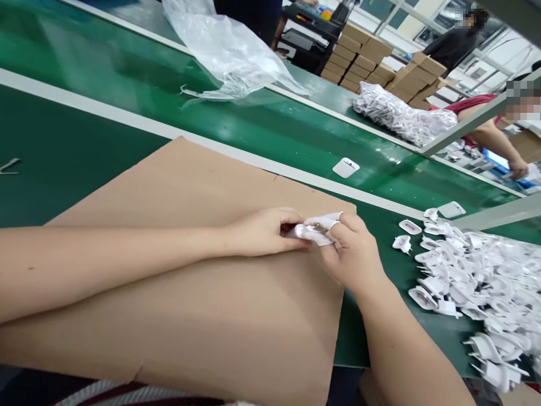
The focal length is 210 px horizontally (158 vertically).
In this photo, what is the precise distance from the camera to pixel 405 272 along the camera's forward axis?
0.36 metres

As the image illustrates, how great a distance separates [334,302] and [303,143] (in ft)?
1.56

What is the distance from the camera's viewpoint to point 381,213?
43.7 centimetres

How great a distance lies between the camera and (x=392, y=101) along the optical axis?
692 millimetres

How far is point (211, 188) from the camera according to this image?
356 millimetres

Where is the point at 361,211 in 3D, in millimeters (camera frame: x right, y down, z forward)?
(200, 24, 432)

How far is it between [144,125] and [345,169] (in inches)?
15.76

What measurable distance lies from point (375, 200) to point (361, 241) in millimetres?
277

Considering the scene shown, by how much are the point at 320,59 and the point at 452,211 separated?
9.186ft

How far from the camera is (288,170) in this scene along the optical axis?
421mm

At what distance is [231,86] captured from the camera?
1.833 feet

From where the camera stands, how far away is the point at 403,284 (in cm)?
34.3

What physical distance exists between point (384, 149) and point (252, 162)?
2.245ft

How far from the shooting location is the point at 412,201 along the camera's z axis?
0.50m

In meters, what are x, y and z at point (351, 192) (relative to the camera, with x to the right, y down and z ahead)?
(0.180, -0.030, 0.440)

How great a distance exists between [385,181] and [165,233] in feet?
1.79

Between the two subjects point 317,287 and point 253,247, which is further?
point 317,287

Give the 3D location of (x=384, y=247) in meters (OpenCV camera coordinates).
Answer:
(0.232, 0.120, 0.392)

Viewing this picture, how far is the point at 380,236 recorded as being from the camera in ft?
1.34
